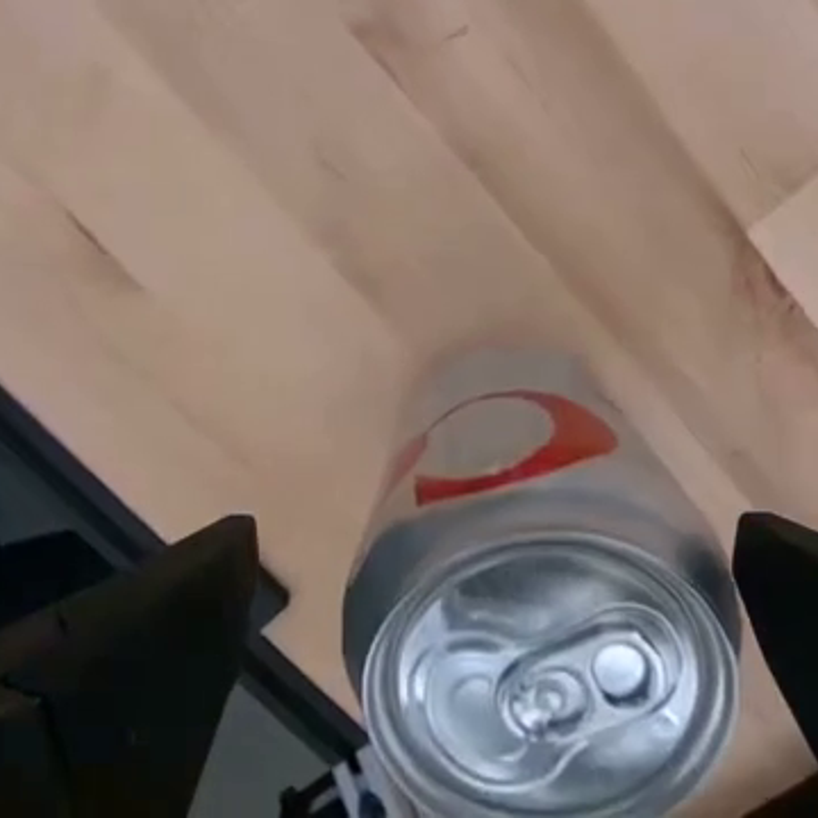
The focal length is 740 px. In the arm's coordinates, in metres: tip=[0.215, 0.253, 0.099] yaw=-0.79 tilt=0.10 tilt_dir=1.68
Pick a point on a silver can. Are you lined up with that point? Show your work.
Silver can: at (544, 610)
Going straight down, the gripper lands at: (506, 538)
Error right in the picture ≈ 0.004 m
Error up in the picture ≈ -0.003 m
Picture right, in the arm's axes = (cos(yaw), sin(yaw)) = (cos(-0.79), sin(-0.79)) = (0.704, -0.710)
Picture up, in the arm's axes = (-sin(yaw), cos(yaw)) = (0.710, 0.704)
Move = error right × picture right + error up × picture up = 0.004 × (0.704, -0.710) + (-0.003) × (0.710, 0.704) = (0.001, -0.005) m
Goal = tip + move = (0.215, 0.253) + (0.001, -0.005) = (0.216, 0.248) m
Distance to move = √(0.001² + (-0.005)²) = 0.005 m
Lined up (within 0.02 m)? 0.005 < 0.02, so yes
